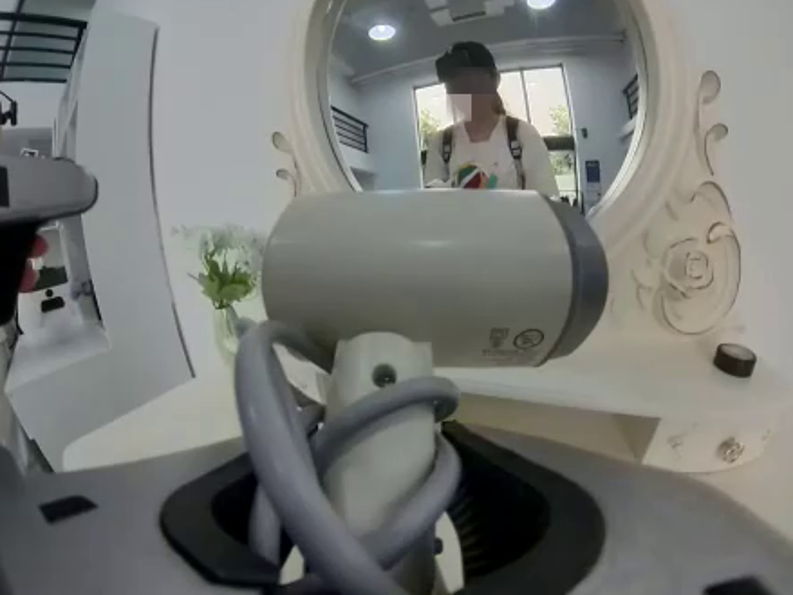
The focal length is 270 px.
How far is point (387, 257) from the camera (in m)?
0.09
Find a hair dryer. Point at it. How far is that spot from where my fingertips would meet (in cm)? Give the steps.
Where the fingertips would meet: at (360, 421), depth ≈ 10.7 cm
Hair dryer: at (429, 279), depth ≈ 9.2 cm
Ahead = object depth - fingertip depth = 9.2 - 10.7 = -1.5 cm
Right of the fingertips ≈ 2.5 cm
Down from the fingertips ≈ -5.8 cm
Straight-line distance = sqrt(ahead^2 + right^2 + down^2) = sqrt((-1.5)^2 + 2.5^2 + (-5.8)^2) = 6.5 cm
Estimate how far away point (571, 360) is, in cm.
29.7
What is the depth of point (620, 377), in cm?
26.8
